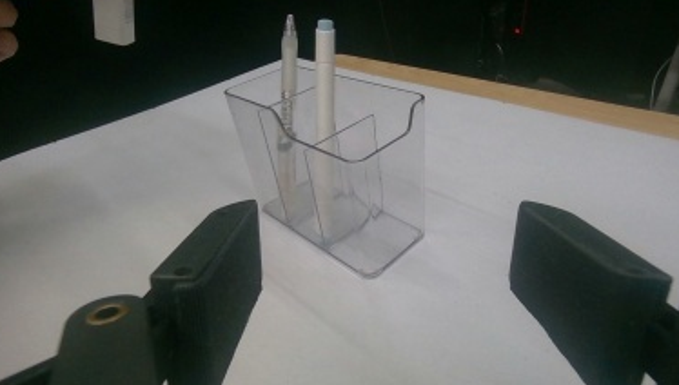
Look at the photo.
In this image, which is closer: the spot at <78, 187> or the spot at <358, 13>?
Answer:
The spot at <78, 187>.
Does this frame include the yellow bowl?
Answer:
No.
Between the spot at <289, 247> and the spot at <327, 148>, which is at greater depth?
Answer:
The spot at <289, 247>.
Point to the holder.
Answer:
<340, 189>
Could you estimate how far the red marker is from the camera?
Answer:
I don't see a red marker.
